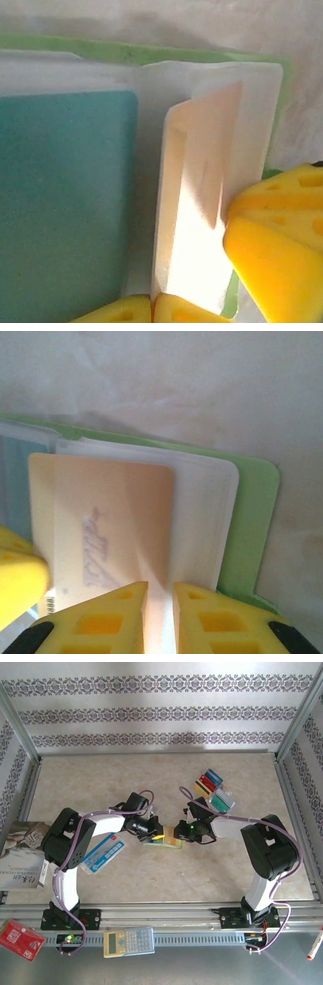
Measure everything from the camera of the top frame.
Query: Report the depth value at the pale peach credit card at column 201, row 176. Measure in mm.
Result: 115mm or so.
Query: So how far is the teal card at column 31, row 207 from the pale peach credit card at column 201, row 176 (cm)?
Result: approx 5.4cm
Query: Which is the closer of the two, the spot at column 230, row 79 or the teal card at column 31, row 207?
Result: The teal card at column 31, row 207, it seems.
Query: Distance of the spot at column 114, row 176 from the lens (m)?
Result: Depth: 0.087m.
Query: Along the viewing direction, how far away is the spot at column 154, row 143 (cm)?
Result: The spot at column 154, row 143 sits about 9.8cm away.
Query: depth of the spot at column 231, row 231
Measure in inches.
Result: Estimated at 5.0in.
